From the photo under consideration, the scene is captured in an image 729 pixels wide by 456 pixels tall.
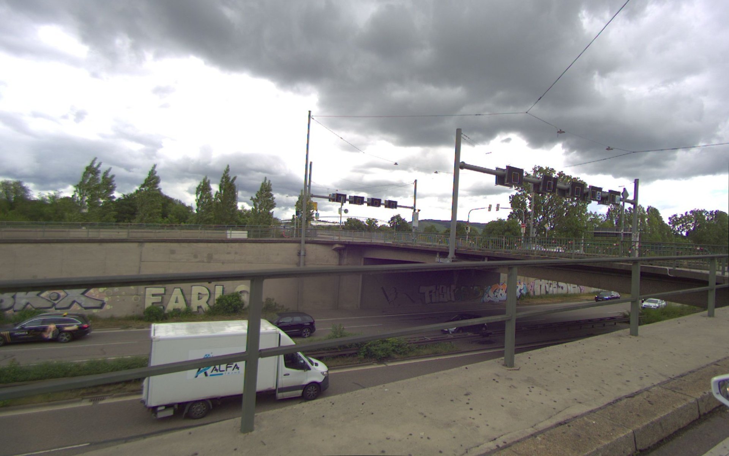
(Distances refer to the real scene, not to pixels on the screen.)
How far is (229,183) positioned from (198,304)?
68.4 feet

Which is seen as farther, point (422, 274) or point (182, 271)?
point (422, 274)

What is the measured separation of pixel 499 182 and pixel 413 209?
1398 inches

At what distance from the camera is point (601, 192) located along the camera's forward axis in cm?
3487

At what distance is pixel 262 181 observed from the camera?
45548 mm

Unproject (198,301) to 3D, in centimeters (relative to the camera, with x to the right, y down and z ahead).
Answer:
(-1398, 561, 3089)

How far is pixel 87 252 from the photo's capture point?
27196 millimetres

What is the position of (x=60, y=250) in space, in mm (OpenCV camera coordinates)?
(-21674, 1361, 26444)

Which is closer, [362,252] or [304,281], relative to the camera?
[304,281]

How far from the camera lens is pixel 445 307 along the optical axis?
133 ft

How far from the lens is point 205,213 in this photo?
4080cm

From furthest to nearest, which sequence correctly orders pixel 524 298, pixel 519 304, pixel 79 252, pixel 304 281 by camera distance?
pixel 524 298 → pixel 519 304 → pixel 304 281 → pixel 79 252

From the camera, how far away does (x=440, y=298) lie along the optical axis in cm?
4440

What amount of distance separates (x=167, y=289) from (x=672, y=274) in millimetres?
32239

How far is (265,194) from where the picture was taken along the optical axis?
44997 millimetres

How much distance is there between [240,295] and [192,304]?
3.81m

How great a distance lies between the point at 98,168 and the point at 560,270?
135 ft

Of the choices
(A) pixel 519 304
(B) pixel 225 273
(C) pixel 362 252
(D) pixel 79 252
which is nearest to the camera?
(D) pixel 79 252

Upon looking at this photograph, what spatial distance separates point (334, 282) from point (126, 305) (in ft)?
57.3

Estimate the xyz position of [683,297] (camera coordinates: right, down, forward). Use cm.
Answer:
(1329, 270, 1570)

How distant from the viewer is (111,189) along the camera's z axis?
41.9 metres

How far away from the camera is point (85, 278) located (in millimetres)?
27173

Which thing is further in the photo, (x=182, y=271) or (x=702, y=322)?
(x=182, y=271)
